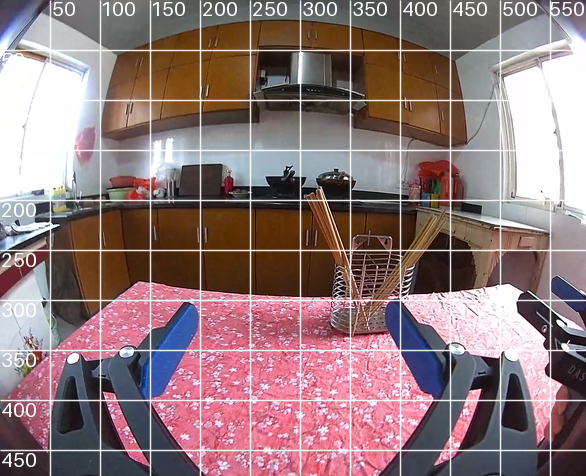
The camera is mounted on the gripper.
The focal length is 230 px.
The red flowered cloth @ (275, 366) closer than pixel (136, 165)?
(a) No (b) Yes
(b) Yes
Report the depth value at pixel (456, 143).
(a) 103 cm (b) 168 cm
(b) 168 cm
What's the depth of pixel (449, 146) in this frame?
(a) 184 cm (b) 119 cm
(a) 184 cm
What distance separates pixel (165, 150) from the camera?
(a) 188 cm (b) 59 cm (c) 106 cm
(a) 188 cm
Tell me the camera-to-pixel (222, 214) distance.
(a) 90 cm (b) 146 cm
(b) 146 cm
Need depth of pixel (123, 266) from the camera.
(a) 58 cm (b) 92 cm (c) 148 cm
(c) 148 cm
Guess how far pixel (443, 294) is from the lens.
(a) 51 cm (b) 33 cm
(a) 51 cm
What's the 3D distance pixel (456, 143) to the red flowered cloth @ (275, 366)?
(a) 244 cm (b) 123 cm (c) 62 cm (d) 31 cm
(a) 244 cm
